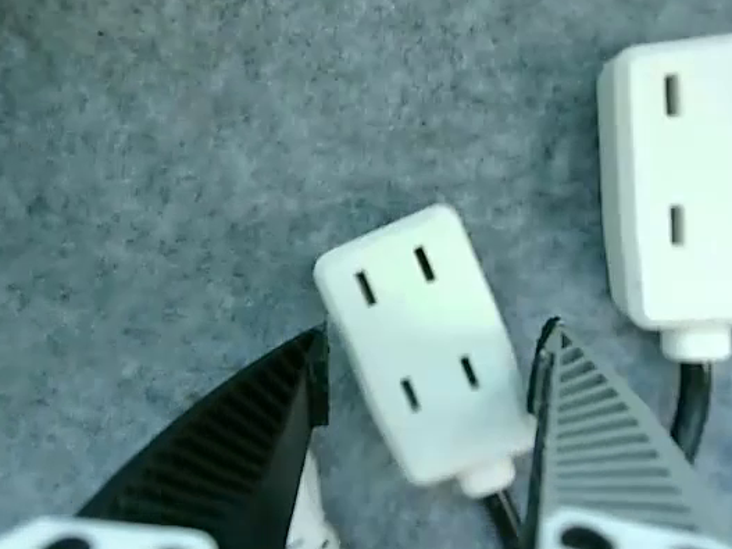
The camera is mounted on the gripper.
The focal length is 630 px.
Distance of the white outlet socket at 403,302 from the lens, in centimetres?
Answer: 12.2 centimetres
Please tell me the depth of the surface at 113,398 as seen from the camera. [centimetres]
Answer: 15.1 centimetres
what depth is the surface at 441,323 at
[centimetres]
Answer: 12.2 centimetres
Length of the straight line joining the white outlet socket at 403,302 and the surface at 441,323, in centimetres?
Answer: 0.8 centimetres
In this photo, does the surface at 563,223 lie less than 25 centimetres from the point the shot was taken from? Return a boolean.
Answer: True
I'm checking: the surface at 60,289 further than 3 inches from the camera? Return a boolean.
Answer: True
